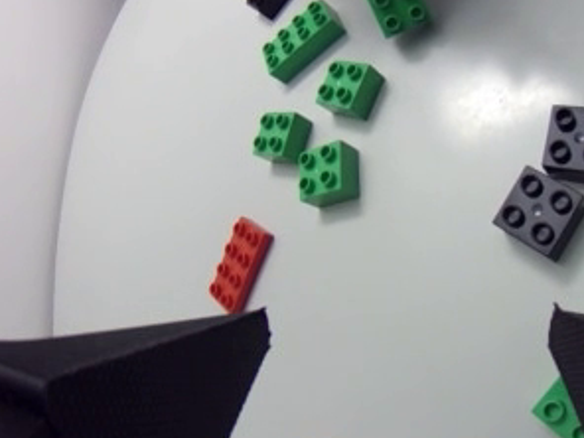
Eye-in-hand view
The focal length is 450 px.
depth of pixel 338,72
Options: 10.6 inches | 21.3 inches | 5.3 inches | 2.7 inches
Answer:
10.6 inches
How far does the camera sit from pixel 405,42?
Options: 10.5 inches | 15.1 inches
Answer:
10.5 inches
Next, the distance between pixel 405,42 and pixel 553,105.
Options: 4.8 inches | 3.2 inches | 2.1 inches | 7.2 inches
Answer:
4.8 inches
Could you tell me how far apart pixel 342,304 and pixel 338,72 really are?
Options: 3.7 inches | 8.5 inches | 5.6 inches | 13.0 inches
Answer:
5.6 inches
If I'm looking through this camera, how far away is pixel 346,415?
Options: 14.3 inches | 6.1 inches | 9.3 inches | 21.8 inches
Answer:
9.3 inches
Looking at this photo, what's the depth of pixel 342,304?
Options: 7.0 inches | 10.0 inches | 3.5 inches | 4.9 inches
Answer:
10.0 inches
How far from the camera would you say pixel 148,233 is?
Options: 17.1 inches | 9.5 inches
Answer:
17.1 inches
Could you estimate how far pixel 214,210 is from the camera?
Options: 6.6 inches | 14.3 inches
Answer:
14.3 inches
